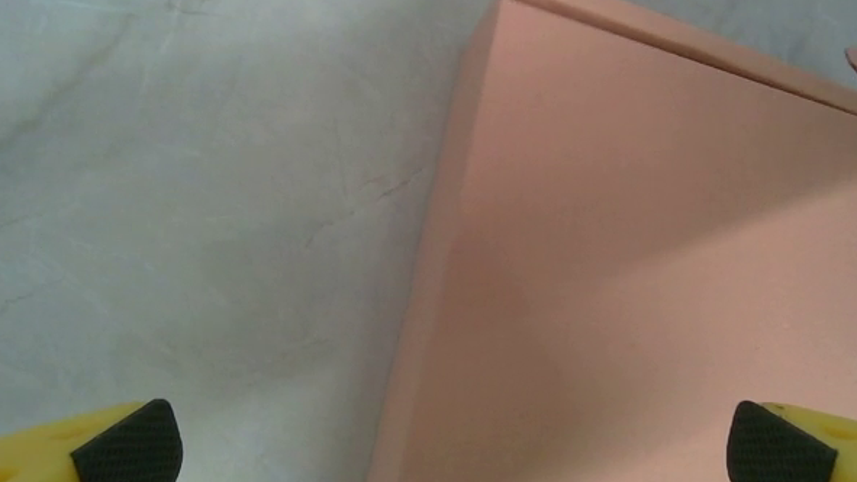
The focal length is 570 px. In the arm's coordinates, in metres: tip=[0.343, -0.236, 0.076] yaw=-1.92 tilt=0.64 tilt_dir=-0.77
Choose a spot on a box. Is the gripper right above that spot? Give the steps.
Box: at (646, 276)
Going straight down, the gripper lands at: (417, 405)
Gap right in the picture ≈ 0.055 m
Gap up in the picture ≈ 0.027 m
Picture right, in the arm's axes = (cos(yaw), sin(yaw)) = (cos(-1.92), sin(-1.92)) = (-0.342, -0.940)
Picture up, in the arm's axes = (-sin(yaw), cos(yaw)) = (0.940, -0.342)
Move = gap right · picture right + gap up · picture up = 0.055 · (-0.342, -0.940) + 0.027 · (0.940, -0.342) = (0.007, -0.061) m
Goal = tip + move = (0.343, -0.236) + (0.007, -0.061) = (0.350, -0.297) m
Distance to move = √(0.007² + (-0.061)²) = 0.061 m
Lined up (within 0.02 m)? 0.061 ≥ 0.02, so no
